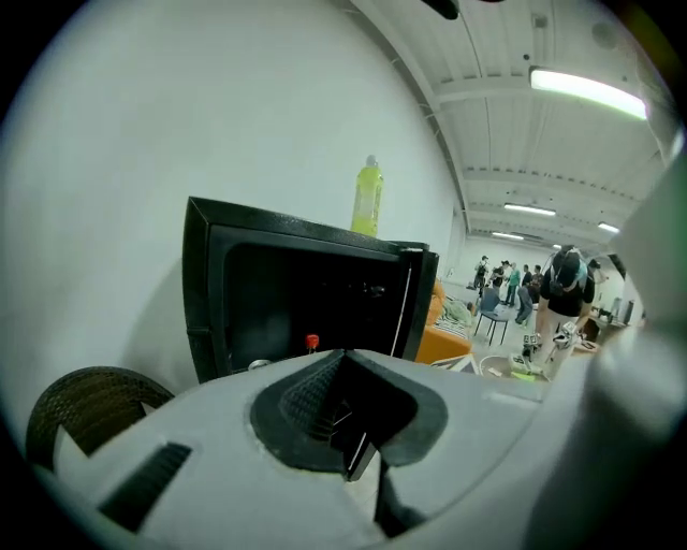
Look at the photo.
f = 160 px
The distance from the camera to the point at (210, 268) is 11.4 cm.
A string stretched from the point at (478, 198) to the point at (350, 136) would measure 440.1 cm.
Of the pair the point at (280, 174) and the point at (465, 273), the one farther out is the point at (465, 273).
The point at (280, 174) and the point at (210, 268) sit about 50.2 cm from each other.
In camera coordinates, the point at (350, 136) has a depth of 65.1 cm.
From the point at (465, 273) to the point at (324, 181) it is 659.4 cm.
